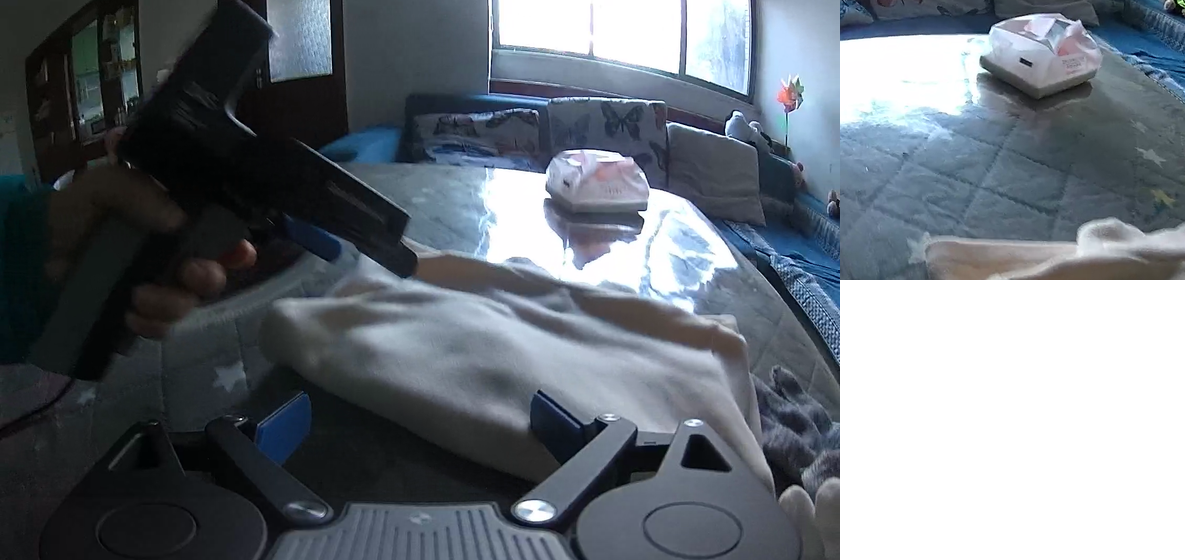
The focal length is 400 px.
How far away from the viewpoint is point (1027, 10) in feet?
6.138

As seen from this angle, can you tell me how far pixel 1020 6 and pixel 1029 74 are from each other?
159.2 cm

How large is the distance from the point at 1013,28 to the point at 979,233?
0.244 metres

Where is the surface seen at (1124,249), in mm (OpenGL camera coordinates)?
(63, -59, -207)

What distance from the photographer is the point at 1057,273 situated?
181 millimetres

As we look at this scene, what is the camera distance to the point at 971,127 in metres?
0.325

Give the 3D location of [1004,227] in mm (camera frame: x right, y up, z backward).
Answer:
(-4, -54, -237)

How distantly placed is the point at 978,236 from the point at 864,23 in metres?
1.446

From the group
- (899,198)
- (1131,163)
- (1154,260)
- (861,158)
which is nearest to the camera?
(1154,260)

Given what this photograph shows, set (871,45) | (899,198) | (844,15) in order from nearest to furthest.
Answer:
1. (899,198)
2. (871,45)
3. (844,15)

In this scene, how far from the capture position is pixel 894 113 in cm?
32.1

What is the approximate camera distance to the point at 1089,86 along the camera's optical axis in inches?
17.86

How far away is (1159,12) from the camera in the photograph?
211.2cm

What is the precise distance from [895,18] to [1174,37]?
1.459 metres

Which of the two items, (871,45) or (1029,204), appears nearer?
(1029,204)

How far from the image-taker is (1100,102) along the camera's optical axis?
425 mm

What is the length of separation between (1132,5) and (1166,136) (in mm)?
2128

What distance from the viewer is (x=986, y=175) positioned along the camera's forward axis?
27.8cm

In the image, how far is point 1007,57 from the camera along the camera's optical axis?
0.398m

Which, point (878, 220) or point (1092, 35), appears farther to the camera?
point (1092, 35)

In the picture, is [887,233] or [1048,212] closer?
[887,233]

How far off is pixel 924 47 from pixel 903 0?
1.295 meters

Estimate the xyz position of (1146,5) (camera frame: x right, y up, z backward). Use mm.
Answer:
(816, 839, -2199)
